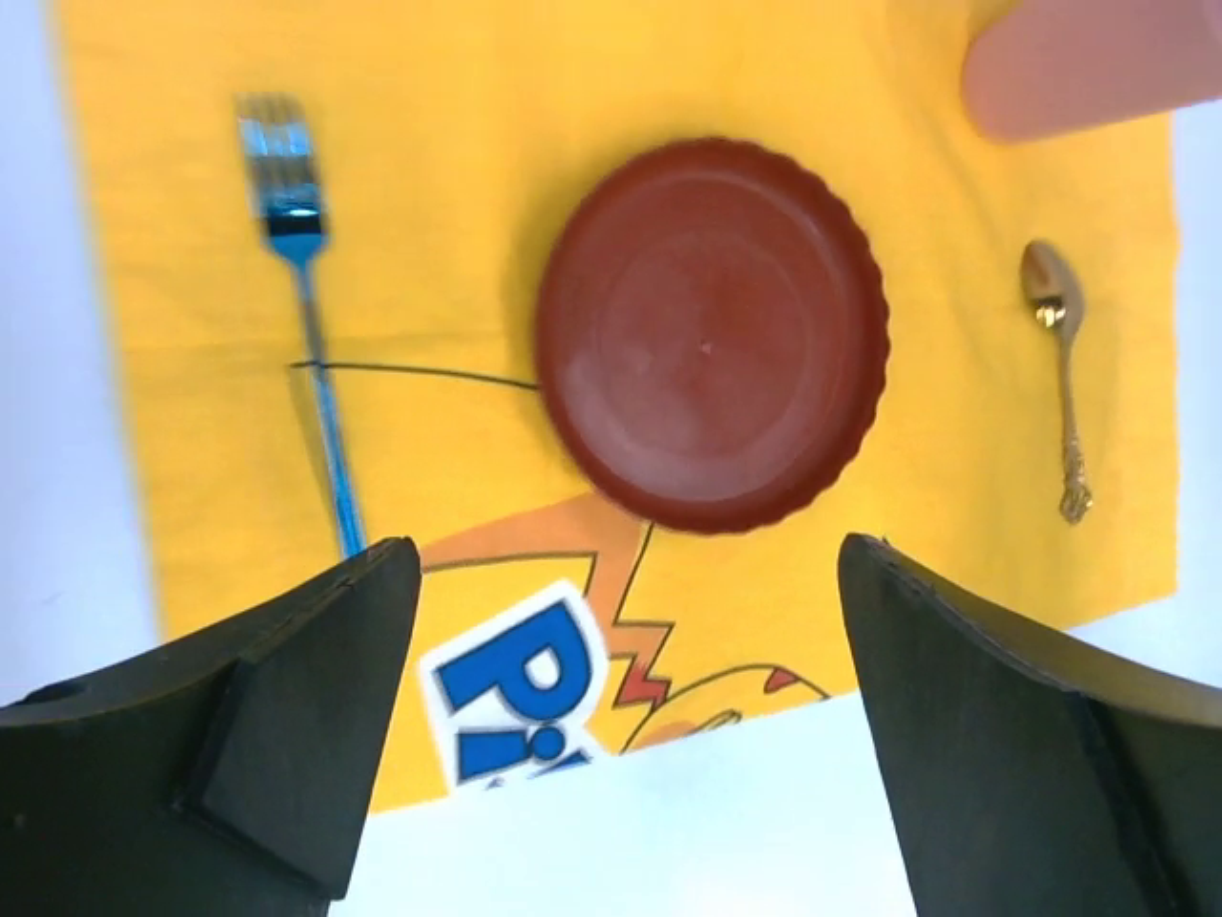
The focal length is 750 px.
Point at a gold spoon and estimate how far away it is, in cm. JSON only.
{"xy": [1051, 285], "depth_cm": 40.7}
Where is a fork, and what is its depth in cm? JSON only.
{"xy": [277, 144], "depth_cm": 28.1}
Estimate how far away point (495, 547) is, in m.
0.32
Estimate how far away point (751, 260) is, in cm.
34.7
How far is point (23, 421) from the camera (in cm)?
26.4
